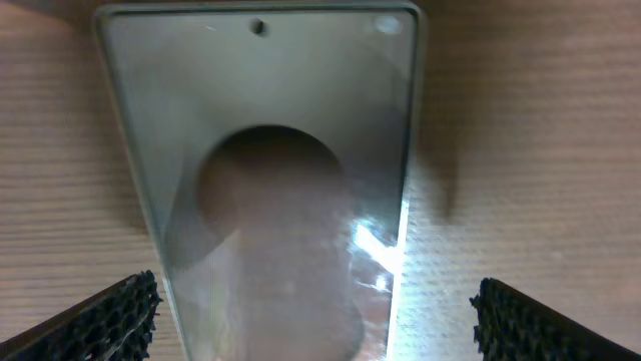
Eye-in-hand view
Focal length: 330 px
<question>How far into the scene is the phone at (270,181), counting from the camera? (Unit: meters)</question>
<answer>About 0.101 m.</answer>
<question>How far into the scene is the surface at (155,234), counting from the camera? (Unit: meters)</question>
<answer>About 0.108 m.</answer>
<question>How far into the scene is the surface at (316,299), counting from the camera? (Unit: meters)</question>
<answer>About 0.122 m.</answer>
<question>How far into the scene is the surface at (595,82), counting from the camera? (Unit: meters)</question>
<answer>About 0.094 m.</answer>
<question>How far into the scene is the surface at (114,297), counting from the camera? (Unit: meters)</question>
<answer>About 0.078 m.</answer>
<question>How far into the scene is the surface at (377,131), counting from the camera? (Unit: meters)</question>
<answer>About 0.097 m.</answer>
